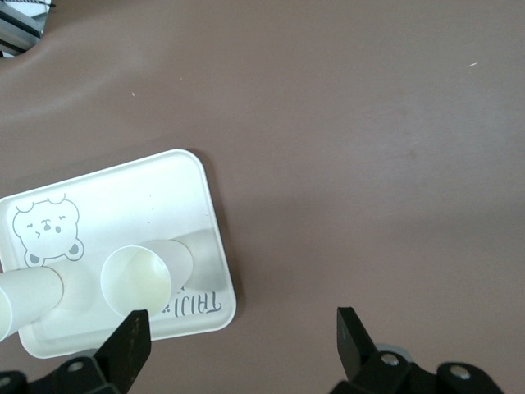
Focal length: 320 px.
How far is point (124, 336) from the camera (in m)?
0.123
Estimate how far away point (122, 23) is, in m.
0.388
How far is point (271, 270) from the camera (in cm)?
37.4
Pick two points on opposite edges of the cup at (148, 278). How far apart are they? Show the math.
Real size ≈ 8.9 cm
Opposite edges: (101, 278), (188, 278)
Apparent size = 188 - 101 = 87 px
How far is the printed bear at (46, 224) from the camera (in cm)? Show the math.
Real size ≈ 7.7 cm
Opposite edges: (43, 201), (51, 258)
Apparent size = sqrt((51 - 43)^2 + (258 - 201)^2) = 58 px
Depth = focal length * real size / apparent size = 320 * 7.7 / 58 = 42.5 cm
